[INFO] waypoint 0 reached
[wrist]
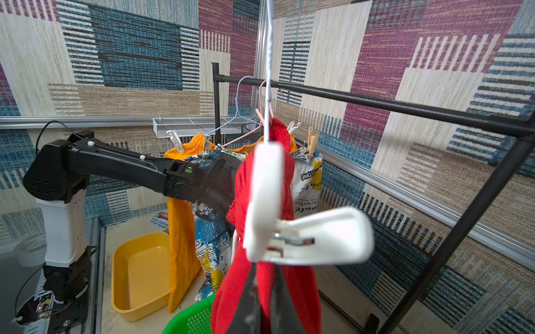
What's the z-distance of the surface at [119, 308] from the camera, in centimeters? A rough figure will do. 48 centimetres
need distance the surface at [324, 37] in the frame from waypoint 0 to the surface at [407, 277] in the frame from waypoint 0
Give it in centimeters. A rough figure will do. 75 centimetres
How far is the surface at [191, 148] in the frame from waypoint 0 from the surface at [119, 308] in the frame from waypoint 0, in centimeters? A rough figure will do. 43 centimetres
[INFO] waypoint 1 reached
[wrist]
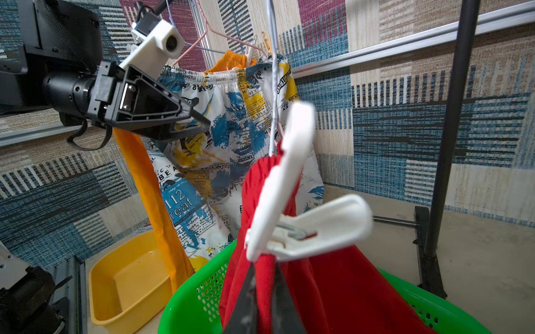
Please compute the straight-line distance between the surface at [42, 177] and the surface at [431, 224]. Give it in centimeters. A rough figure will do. 102 centimetres
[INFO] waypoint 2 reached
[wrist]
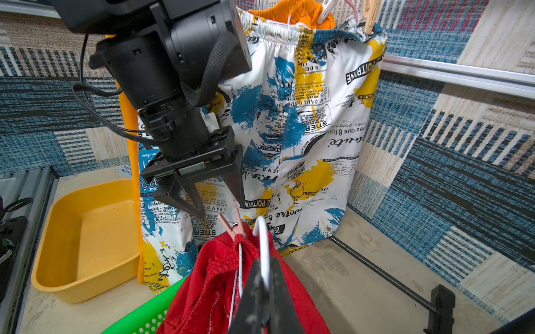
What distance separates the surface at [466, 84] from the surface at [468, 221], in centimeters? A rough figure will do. 27 centimetres
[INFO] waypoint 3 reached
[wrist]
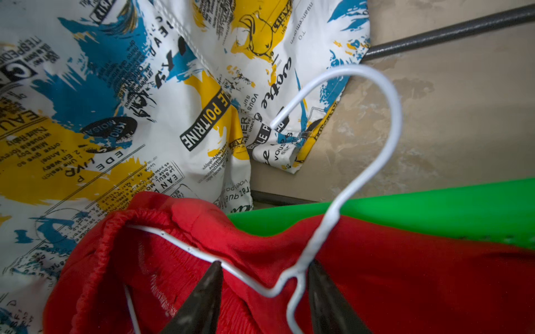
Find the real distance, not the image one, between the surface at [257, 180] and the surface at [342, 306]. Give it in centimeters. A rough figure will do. 20 centimetres
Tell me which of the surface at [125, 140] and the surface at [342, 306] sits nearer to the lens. the surface at [342, 306]
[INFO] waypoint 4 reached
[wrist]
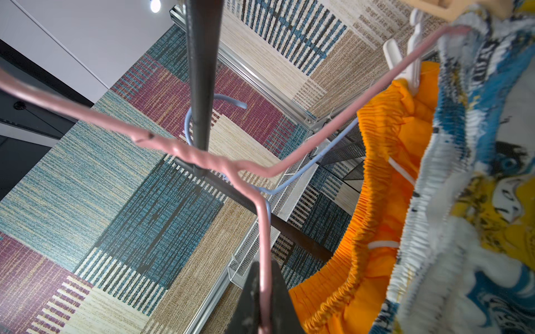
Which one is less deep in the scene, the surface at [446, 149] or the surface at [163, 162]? the surface at [446, 149]
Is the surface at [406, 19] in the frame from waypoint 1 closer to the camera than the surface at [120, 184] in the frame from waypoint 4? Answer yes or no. yes
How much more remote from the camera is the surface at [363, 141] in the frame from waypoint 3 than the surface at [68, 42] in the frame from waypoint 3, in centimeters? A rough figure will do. 6 centimetres
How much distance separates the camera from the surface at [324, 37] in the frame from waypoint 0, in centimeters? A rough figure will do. 63 centimetres
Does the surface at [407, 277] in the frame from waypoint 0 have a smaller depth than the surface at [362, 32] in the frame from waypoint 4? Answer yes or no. no
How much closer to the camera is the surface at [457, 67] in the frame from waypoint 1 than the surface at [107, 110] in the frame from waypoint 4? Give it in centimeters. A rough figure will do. 28 centimetres
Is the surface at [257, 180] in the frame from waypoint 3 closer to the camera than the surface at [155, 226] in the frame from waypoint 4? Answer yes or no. yes
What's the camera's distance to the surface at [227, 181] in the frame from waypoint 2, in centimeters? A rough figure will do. 24 centimetres
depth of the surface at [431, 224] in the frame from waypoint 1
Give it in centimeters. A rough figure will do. 32 centimetres
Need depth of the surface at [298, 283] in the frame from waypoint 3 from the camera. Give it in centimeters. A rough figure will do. 11 centimetres
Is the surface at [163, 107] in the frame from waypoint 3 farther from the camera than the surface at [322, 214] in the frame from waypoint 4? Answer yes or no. no
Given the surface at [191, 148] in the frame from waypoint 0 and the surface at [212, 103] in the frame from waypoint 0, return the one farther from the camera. the surface at [212, 103] in the frame from waypoint 0
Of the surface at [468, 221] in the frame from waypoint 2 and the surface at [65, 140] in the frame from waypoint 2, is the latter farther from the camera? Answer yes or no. yes
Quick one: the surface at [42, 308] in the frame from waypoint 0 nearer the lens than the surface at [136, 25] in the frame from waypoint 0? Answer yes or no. yes
